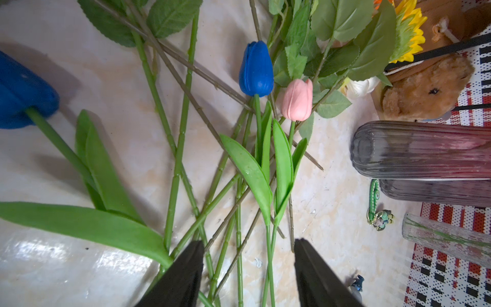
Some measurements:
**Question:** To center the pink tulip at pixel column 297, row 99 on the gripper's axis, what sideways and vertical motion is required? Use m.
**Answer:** 0.052 m right and 0.051 m up

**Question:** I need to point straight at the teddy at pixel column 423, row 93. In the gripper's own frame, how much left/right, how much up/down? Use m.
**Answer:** 0.333 m right and 0.033 m up

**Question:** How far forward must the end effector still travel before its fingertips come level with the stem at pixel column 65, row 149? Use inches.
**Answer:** 1.3 in

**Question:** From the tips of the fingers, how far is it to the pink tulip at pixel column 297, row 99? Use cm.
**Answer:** 14.4 cm

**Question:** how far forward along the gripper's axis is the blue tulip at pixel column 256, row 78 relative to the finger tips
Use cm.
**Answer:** 10.1 cm

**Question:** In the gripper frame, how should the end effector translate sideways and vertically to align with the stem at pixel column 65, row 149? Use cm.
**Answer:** 11.2 cm left and 4.2 cm up

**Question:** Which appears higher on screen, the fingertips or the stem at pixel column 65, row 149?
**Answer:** the stem at pixel column 65, row 149

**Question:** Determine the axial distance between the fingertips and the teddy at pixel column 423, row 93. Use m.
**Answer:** 0.276 m

